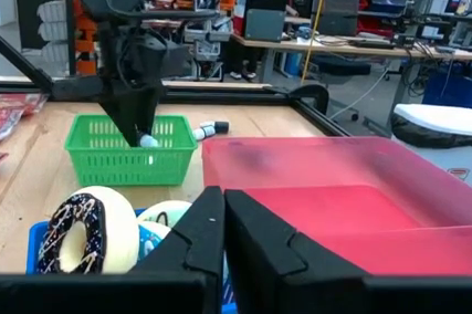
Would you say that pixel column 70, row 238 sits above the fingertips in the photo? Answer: no
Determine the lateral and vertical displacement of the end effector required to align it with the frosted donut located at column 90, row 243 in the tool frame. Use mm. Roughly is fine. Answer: 70 millimeters to the left, 81 millimeters down
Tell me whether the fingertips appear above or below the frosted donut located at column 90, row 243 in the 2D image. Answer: above
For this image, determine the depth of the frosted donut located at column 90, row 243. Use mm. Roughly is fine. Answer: 218 millimeters
